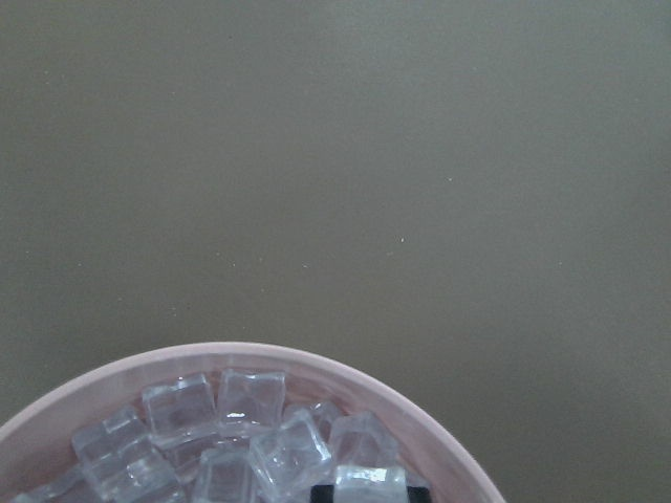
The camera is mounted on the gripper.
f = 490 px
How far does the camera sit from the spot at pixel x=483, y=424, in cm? Approx. 24.0 cm.
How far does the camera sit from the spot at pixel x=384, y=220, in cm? Approx. 25.6 cm.
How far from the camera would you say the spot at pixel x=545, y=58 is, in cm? Approx. 27.1 cm.
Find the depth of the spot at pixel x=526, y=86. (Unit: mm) Approx. 268 mm.
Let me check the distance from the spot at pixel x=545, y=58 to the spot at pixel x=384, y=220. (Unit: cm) Approx. 13.0 cm.
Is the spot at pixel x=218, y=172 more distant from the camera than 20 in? No.
